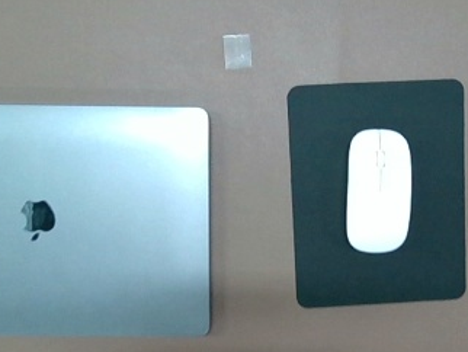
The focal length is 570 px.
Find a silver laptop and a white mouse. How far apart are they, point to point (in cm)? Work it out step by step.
Silver laptop: at (26, 220), depth ≈ 51.0 cm
White mouse: at (378, 198), depth ≈ 52.7 cm
Difference across the image ≈ 32.3 cm
Depth difference = 52.7 - 51.0 = 1.7 cm
Distance = √(difference across the image² + depth difference²) = √(32.3² + 1.7²) = 32.3 cm
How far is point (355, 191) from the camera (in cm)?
52.6
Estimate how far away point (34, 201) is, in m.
0.51
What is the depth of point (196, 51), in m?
0.51
